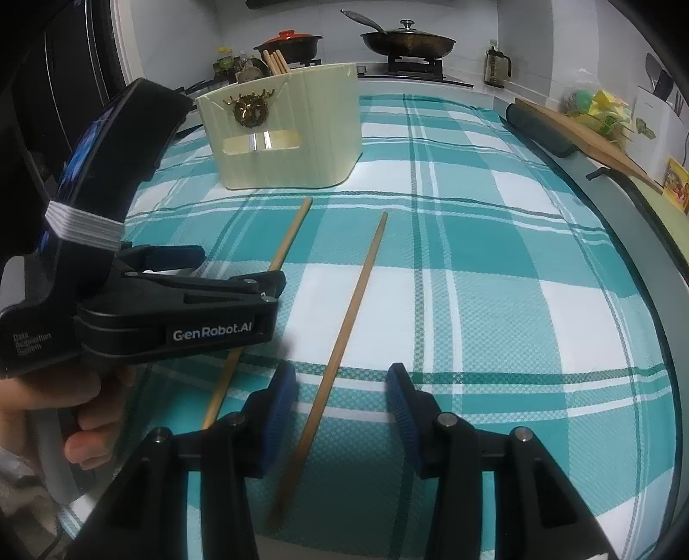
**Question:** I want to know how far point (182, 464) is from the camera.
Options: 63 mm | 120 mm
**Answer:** 63 mm

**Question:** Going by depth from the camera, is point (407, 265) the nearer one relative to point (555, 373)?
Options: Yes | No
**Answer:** No

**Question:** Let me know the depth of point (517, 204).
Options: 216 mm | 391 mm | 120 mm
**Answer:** 216 mm

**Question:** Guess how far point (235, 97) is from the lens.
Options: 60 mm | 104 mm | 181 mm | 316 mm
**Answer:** 181 mm

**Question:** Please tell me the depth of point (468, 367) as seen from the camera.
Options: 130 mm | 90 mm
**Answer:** 130 mm

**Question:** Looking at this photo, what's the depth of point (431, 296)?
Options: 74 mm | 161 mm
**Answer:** 161 mm

